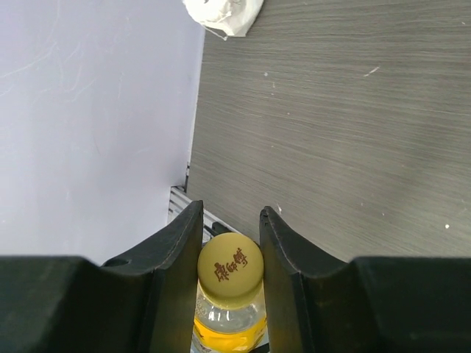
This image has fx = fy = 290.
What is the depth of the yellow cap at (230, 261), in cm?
12.0
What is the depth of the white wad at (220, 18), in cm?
56.6
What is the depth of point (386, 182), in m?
0.425
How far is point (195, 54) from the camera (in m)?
0.774
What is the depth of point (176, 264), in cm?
8.4
